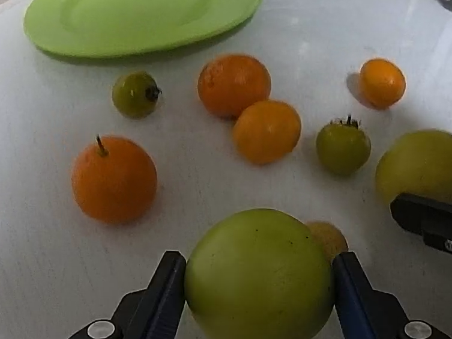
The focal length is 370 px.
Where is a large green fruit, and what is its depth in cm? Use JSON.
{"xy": [257, 274], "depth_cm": 9.7}
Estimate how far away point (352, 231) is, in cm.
18.1
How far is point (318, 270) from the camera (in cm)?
10.3
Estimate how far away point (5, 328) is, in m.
0.129
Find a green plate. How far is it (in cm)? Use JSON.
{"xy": [154, 0], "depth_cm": 31.6}
